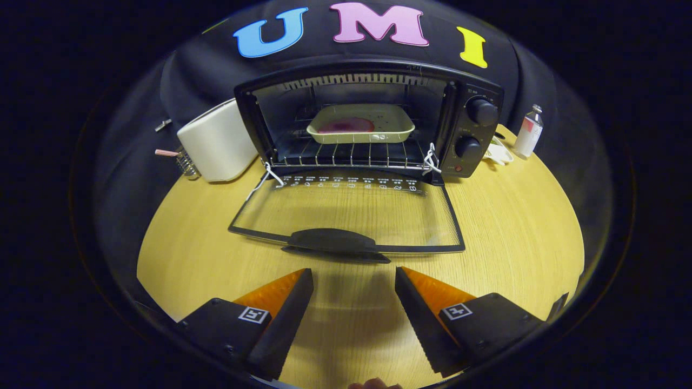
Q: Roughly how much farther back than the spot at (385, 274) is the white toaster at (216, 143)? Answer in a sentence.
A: Measured from the camera, the white toaster at (216, 143) sits behind the spot at (385, 274) by 5.0 cm.
